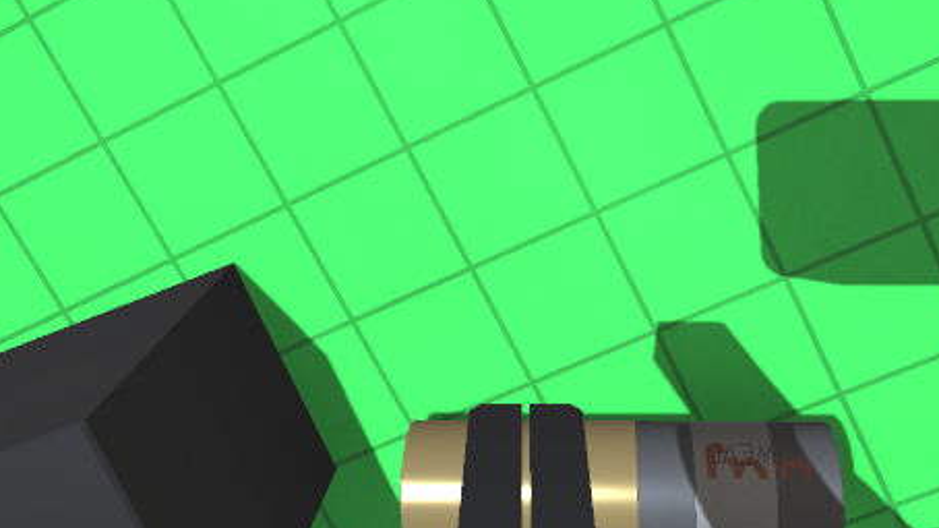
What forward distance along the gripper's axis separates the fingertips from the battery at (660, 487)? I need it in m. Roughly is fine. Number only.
0.04
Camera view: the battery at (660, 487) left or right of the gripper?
right
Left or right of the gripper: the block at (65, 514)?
left
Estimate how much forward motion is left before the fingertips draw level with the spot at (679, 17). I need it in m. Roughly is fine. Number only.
0.07
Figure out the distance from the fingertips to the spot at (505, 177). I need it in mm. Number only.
70
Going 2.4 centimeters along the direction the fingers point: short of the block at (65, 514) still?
no
